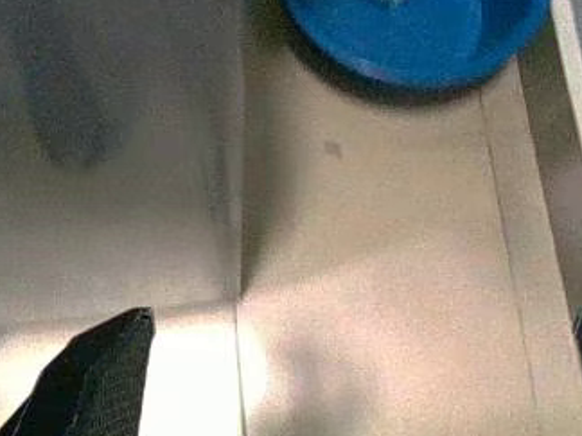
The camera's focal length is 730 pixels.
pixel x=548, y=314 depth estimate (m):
0.67
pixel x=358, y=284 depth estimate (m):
0.67
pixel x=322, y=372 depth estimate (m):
0.65
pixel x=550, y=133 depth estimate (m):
0.68
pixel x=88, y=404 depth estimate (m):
0.08
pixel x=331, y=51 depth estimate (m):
0.67
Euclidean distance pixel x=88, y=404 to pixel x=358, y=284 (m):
0.60
